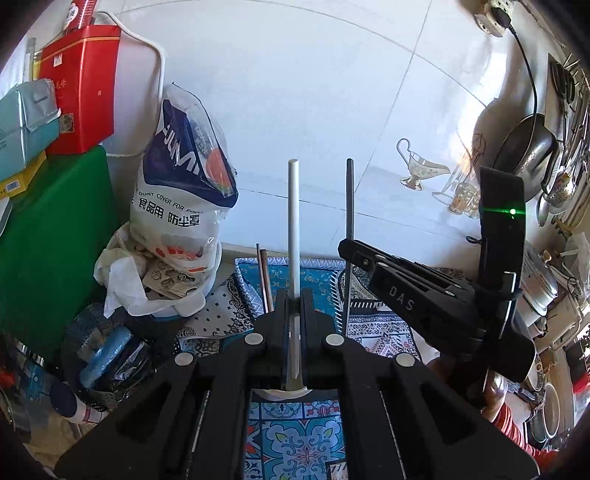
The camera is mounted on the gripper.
From the camera's point of view, is the point at <351, 60> more than 440 millimetres away?
Options: No | Yes
No
From the camera's point of view, is the point at <271, 268> more than 600 millimetres away?
Options: Yes | No
No
From the camera's point of view, is the point at <348, 109> more than 200 millimetres away?
Options: No | Yes
Yes
